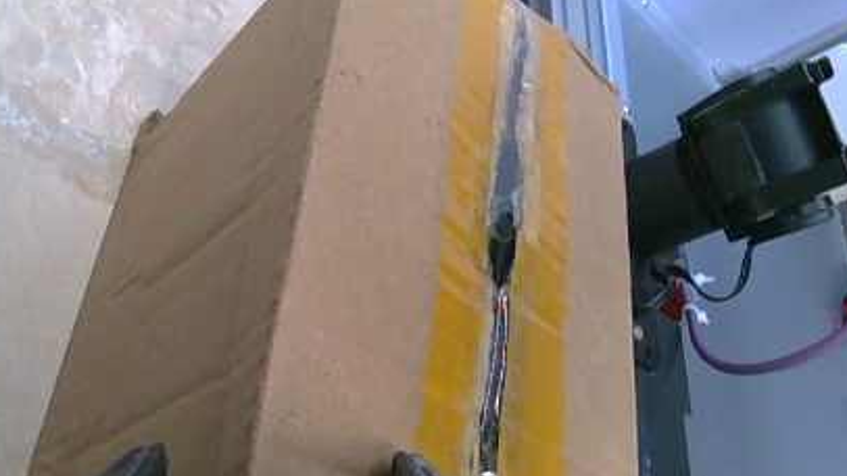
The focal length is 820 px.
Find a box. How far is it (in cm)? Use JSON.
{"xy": [286, 324], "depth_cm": 14.5}
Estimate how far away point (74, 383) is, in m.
0.243
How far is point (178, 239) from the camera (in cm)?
21.1
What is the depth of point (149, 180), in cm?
26.3
